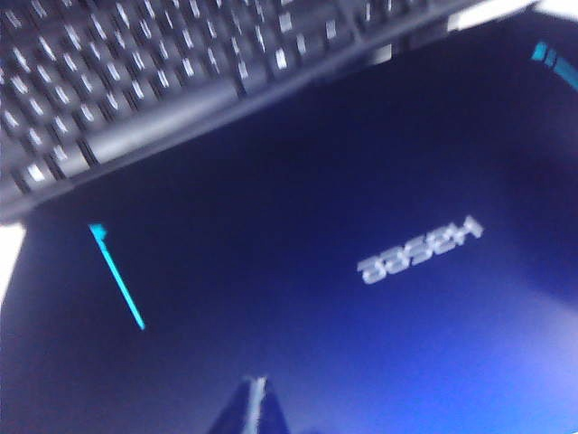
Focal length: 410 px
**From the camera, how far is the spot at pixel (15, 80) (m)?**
Around 0.279 metres

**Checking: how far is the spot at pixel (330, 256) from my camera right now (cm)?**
Around 19.3 centimetres

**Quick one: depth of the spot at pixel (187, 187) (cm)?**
Around 23.7 centimetres

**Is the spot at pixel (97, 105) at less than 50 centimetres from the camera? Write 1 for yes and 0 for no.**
1

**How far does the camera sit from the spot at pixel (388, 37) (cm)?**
Around 29.9 centimetres

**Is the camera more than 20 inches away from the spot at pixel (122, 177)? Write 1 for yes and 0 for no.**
0

